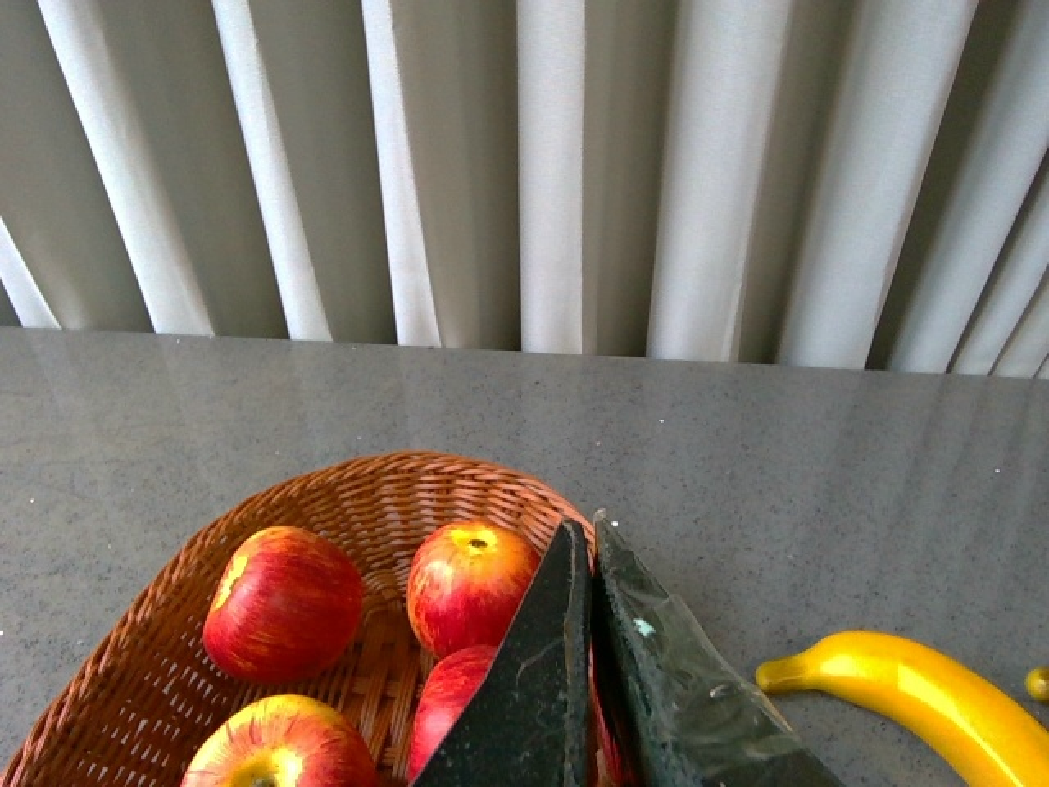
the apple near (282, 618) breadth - 6.9 centimeters
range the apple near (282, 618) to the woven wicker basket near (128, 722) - 8.0 centimeters
